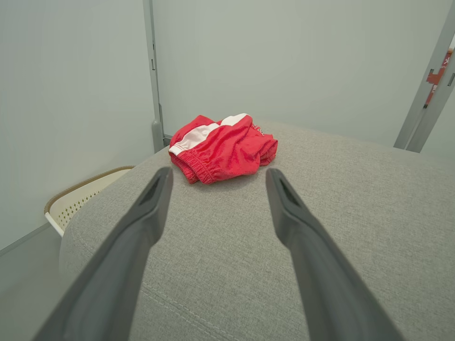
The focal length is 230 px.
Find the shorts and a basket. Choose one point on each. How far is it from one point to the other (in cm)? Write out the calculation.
Shorts: at (221, 147), depth ≈ 36.1 cm
Basket: at (82, 194), depth ≈ 73.4 cm
Difference across the image ≈ 44.5 cm
Depth difference = 73.4 - 36.1 = 37.3 cm
Total distance = √(difference across the image² + depth difference²) = √(44.5² + 37.3²) = 58.1 cm
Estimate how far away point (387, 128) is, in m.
0.74
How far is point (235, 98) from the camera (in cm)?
94.4
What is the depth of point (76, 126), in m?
0.66
